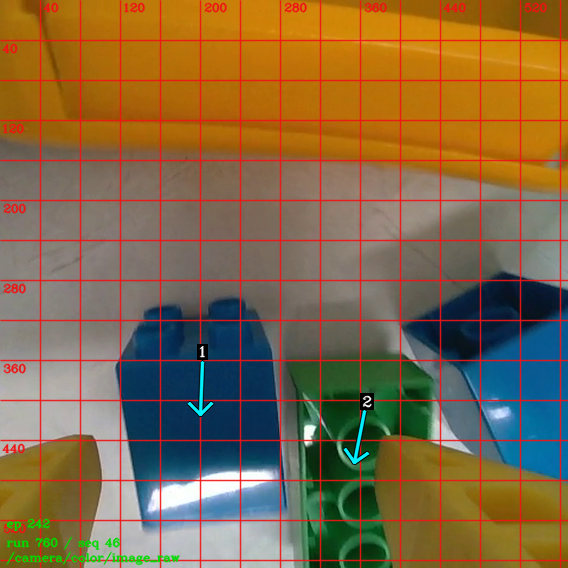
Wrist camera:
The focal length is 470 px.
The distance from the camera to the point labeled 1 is 0.095 m.
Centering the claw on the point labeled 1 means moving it 0.008 m to the left and 0.007 m up.
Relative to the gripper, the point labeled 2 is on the right.
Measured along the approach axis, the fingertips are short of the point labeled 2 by 0.012 m.
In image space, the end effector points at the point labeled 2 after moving down.
